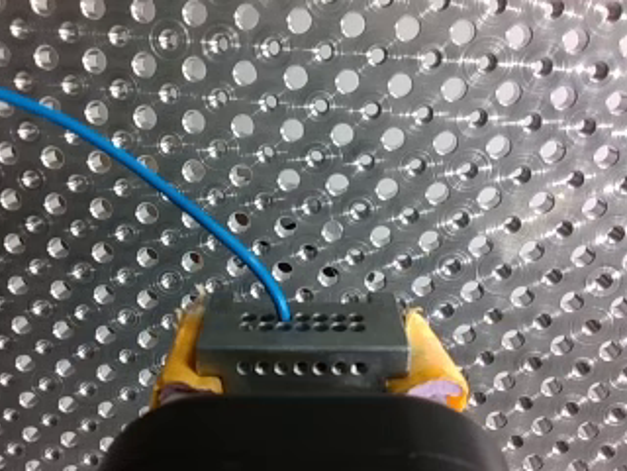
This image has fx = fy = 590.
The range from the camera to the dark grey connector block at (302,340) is 0.122m.
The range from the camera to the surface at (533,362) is 0.257m.
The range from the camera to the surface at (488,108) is 0.229m.
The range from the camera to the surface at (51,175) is 0.249m.
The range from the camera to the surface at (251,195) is 0.245m.
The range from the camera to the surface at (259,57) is 0.229m.
